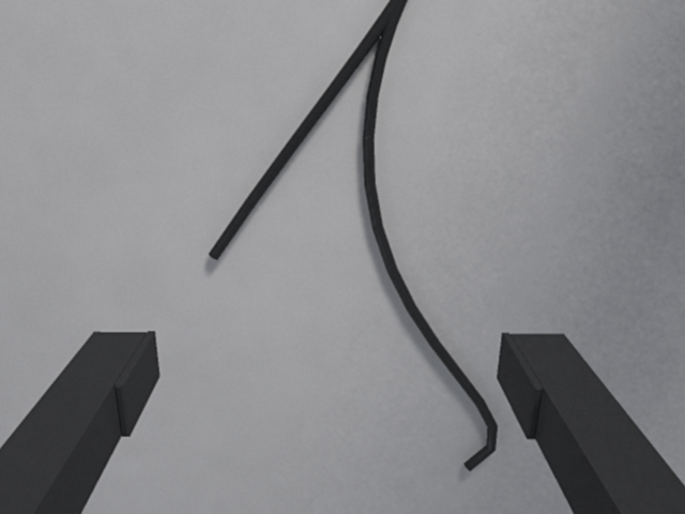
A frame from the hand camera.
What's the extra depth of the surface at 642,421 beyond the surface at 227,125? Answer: Roughly 3.8 centimetres.
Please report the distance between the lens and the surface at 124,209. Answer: Roughly 17.6 centimetres.
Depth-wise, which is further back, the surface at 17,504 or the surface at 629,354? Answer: The surface at 629,354.
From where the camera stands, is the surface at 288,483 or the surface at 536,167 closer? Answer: The surface at 536,167.
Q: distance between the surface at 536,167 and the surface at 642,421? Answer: Roughly 9.9 centimetres.
